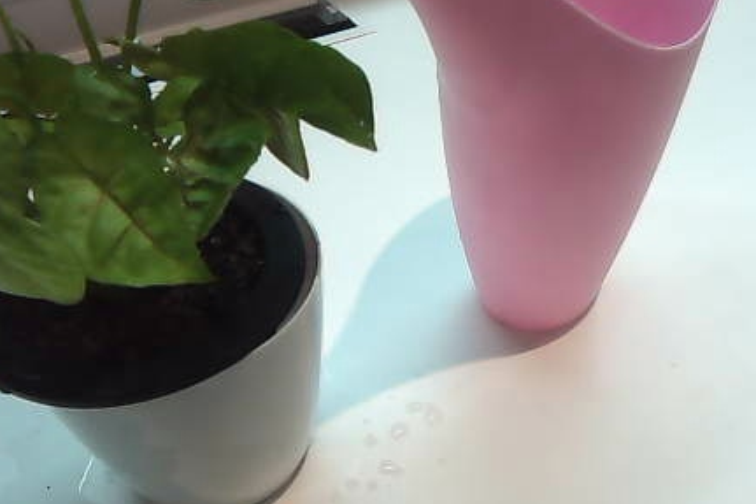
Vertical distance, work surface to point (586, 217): 0.103 m
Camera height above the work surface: 0.350 m
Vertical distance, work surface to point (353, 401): 0.000 m
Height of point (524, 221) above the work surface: 0.098 m
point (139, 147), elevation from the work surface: 0.217 m
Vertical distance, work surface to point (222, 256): 0.123 m
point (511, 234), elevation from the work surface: 0.087 m
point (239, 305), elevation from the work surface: 0.127 m
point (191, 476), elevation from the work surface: 0.055 m
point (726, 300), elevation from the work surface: 0.000 m
